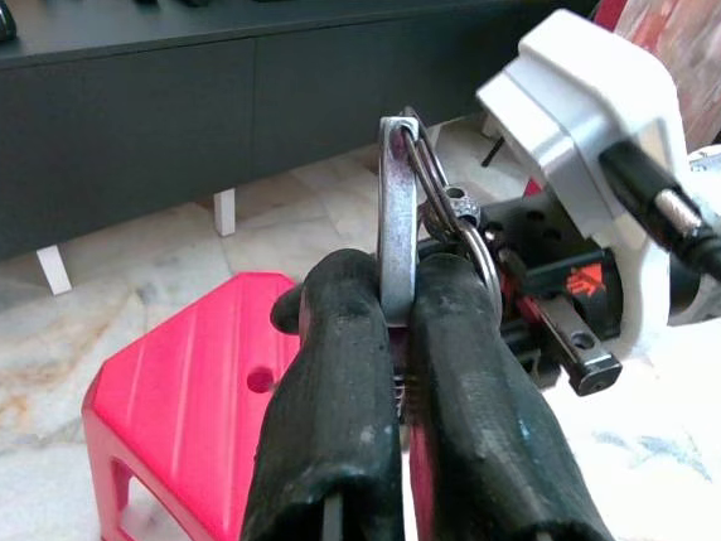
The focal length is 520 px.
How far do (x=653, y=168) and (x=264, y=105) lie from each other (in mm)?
1005

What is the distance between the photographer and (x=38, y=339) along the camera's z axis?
3.378ft

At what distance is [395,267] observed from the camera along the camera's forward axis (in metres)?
0.088

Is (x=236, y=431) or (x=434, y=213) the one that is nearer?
(x=434, y=213)

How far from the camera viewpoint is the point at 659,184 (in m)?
0.105

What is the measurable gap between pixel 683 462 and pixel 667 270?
3.951 ft

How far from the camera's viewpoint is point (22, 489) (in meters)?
0.840

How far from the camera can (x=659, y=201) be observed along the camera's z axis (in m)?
0.104

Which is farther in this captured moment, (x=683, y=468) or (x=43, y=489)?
(x=683, y=468)

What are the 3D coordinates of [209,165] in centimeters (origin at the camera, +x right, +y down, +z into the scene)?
(-30.7, -21.2, 103.9)

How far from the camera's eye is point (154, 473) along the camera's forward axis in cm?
47.2

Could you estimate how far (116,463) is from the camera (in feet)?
1.907

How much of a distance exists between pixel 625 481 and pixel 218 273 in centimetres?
99.9

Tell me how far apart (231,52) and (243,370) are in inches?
24.48

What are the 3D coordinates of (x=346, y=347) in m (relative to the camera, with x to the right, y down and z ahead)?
(-0.002, 0.010, 0.068)

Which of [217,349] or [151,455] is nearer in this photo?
[151,455]

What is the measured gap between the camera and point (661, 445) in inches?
44.28

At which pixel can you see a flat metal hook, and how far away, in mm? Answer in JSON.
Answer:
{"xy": [395, 212], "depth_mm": 88}
